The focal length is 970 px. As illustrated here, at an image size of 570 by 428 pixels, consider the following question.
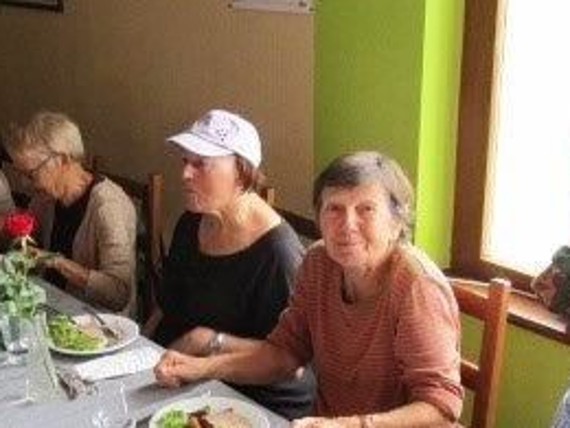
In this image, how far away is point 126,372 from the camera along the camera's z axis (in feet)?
6.73

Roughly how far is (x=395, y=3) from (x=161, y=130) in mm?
1391

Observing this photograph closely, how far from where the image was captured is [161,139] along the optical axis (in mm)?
3783

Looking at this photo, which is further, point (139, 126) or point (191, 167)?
point (139, 126)

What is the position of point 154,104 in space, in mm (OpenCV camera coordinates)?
(-509, -427, 3773)

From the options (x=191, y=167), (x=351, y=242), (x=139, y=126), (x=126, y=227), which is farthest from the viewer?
(x=139, y=126)

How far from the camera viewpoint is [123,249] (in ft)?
9.16

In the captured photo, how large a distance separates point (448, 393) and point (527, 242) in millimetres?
930

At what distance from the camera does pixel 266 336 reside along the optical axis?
2363 millimetres

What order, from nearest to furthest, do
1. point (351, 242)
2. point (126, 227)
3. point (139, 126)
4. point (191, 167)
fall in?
1. point (351, 242)
2. point (191, 167)
3. point (126, 227)
4. point (139, 126)

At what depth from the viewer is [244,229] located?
2.43 m

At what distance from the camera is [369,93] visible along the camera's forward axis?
9.09ft

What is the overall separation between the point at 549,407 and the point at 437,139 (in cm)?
74

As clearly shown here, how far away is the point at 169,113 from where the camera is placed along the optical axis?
3.70 m

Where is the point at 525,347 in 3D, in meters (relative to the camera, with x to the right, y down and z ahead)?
(0.57, 0.33, 2.48)

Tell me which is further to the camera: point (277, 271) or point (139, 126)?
point (139, 126)

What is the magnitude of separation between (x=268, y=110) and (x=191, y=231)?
75 centimetres

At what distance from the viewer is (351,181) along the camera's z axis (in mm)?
1951

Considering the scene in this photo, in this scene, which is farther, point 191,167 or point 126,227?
point 126,227

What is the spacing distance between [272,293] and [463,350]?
0.59 metres

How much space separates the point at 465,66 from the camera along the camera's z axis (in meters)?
2.66

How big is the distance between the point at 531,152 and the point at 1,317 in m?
1.45

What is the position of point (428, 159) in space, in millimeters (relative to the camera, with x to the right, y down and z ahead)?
(372, -143, 2680)
